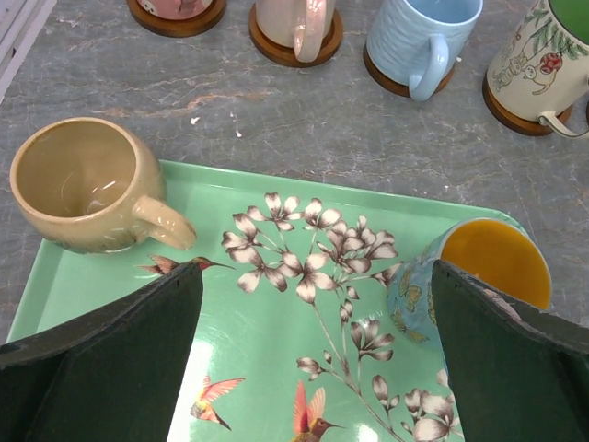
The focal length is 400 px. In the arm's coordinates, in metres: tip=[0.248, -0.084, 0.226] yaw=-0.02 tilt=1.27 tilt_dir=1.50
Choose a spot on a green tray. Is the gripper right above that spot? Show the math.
Green tray: pixel (274, 341)
Spot straight below the gripper: (281, 334)
Offset right in the picture: about -0.005 m
Offset up in the picture: about -0.006 m
Picture right, in the arm's axes = (cos(yaw), sin(yaw)) = (cos(-0.02), sin(-0.02)) = (1.000, -0.020)
Picture up, in the arm's axes = (-sin(yaw), cos(yaw)) = (0.020, 1.000)
Move = offset right * picture right + offset up * picture up = -0.005 * (1.000, -0.020) + (-0.006) * (0.020, 1.000) = (-0.005, -0.006) m
Goal = tip + move = (0.248, -0.084) + (-0.005, -0.006) = (0.243, -0.090) m
Distance to move = sqrt((-0.005)^2 + (-0.006)^2) = 0.008 m
Lined up (within 0.02 m)? 0.008 < 0.02, so yes
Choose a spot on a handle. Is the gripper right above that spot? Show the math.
Handle: pixel (174, 232)
Spot straight below the gripper: (281, 334)
Offset right in the picture: about -0.085 m
Offset up in the picture: about 0.066 m
Picture right, in the arm's axes = (cos(yaw), sin(yaw)) = (cos(-0.02), sin(-0.02)) = (1.000, -0.020)
Picture up, in the arm's axes = (-sin(yaw), cos(yaw)) = (0.020, 1.000)
Move = offset right * picture right + offset up * picture up = -0.085 * (1.000, -0.020) + 0.066 * (0.020, 1.000) = (-0.084, 0.068) m
Goal = tip + move = (0.248, -0.084) + (-0.084, 0.068) = (0.164, -0.016) m
Distance to move = sqrt((-0.084)^2 + 0.068^2) = 0.108 m
Lined up (within 0.02 m)? 0.108 >= 0.02, so no
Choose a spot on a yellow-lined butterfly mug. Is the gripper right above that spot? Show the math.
Yellow-lined butterfly mug: pixel (485, 244)
Spot straight below the gripper: (281, 334)
Offset right in the picture: about 0.150 m
Offset up in the picture: about 0.059 m
Picture right, in the arm's axes = (cos(yaw), sin(yaw)) = (cos(-0.02), sin(-0.02)) = (1.000, -0.020)
Picture up, in the arm's axes = (-sin(yaw), cos(yaw)) = (0.020, 1.000)
Move = offset right * picture right + offset up * picture up = 0.150 * (1.000, -0.020) + 0.059 * (0.020, 1.000) = (0.151, 0.056) m
Goal = tip + move = (0.248, -0.084) + (0.151, 0.056) = (0.399, -0.028) m
Distance to move = sqrt(0.151^2 + 0.056^2) = 0.161 m
Lined up (within 0.02 m)? 0.161 >= 0.02, so no
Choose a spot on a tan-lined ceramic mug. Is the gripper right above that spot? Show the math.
Tan-lined ceramic mug: pixel (87, 180)
Spot straight below the gripper: (281, 334)
Offset right in the picture: about -0.172 m
Offset up in the picture: about 0.124 m
Picture right, in the arm's axes = (cos(yaw), sin(yaw)) = (cos(-0.02), sin(-0.02)) = (1.000, -0.020)
Picture up, in the arm's axes = (-sin(yaw), cos(yaw)) = (0.020, 1.000)
Move = offset right * picture right + offset up * picture up = -0.172 * (1.000, -0.020) + 0.124 * (0.020, 1.000) = (-0.170, 0.127) m
Goal = tip + move = (0.248, -0.084) + (-0.170, 0.127) = (0.078, 0.043) m
Distance to move = sqrt((-0.170)^2 + 0.127^2) = 0.212 m
Lined up (within 0.02 m)? 0.212 >= 0.02, so no
